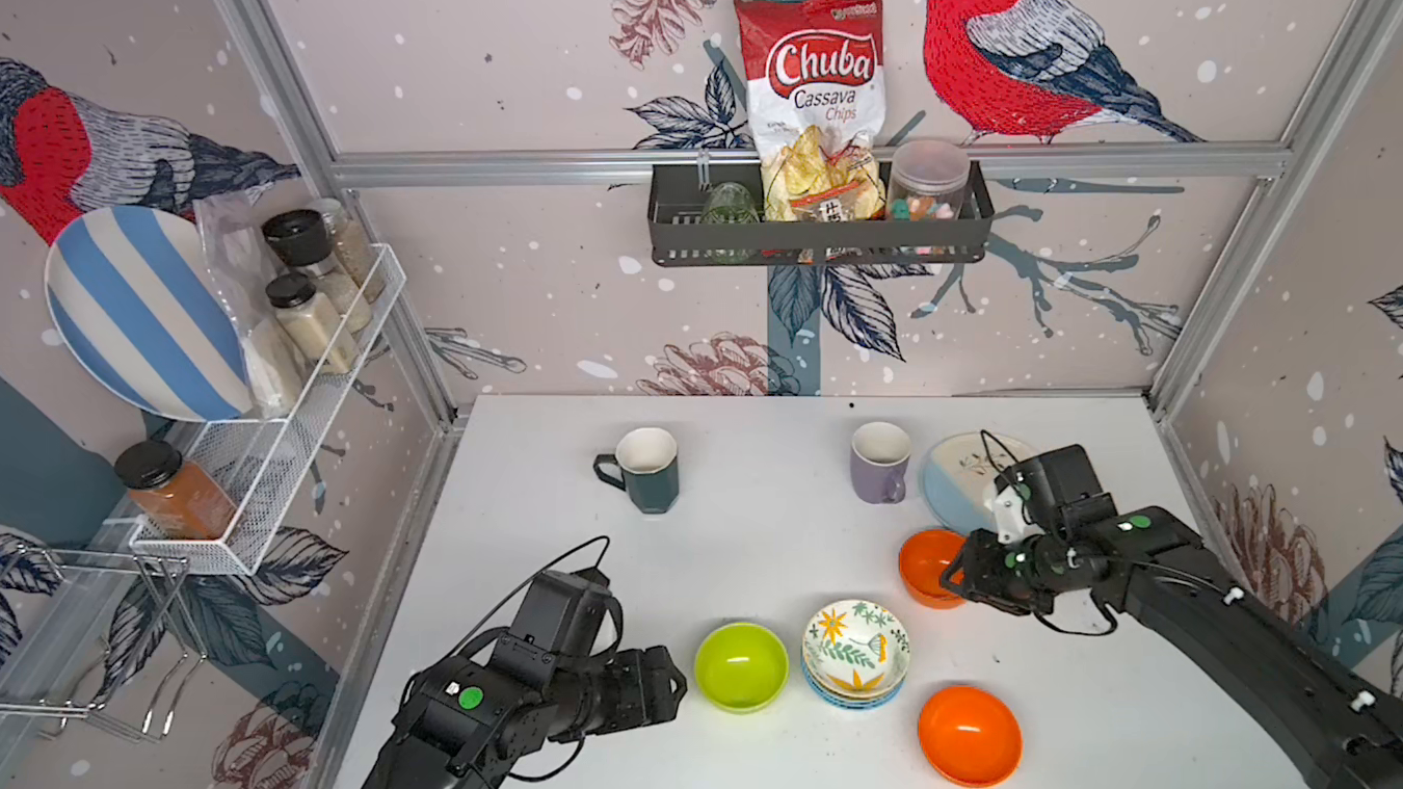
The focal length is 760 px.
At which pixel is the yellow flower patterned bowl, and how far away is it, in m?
(853, 649), 0.901 m
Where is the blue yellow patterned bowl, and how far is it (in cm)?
(847, 703), 84.2 cm
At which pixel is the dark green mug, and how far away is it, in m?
(645, 459), 1.068 m
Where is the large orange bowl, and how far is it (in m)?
(970, 735), 0.865 m
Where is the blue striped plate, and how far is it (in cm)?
(136, 294), 67.7 cm
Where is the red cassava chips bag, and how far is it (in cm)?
(813, 61), 80.2 cm
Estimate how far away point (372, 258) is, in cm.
88.5
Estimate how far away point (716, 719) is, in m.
0.885
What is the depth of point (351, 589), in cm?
101.9
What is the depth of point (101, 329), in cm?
64.7
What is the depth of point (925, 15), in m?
0.854
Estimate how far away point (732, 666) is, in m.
0.911
